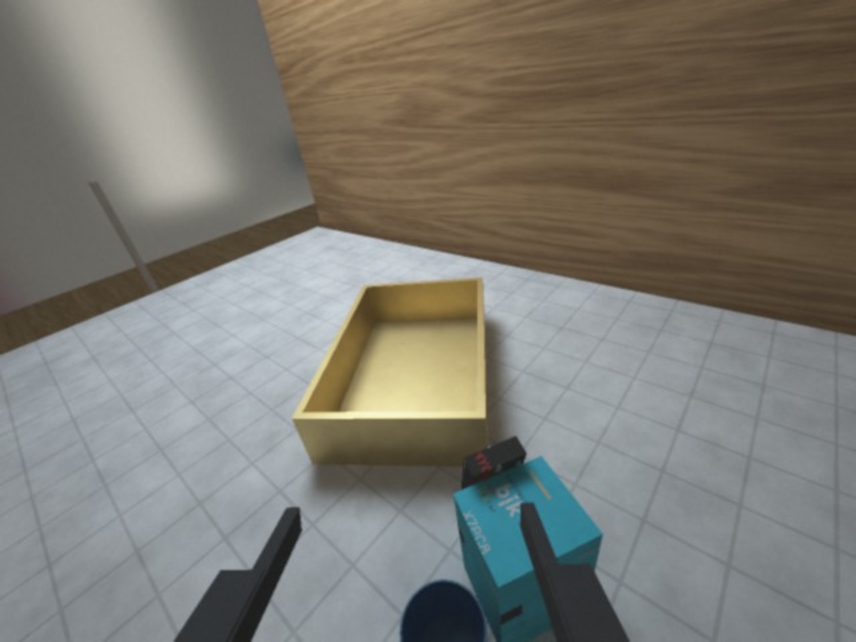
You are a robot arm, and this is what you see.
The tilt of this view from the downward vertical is 58 deg.
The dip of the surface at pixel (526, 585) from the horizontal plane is 90 deg.
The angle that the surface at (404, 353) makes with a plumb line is 90 deg.
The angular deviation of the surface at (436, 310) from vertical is 0 deg.
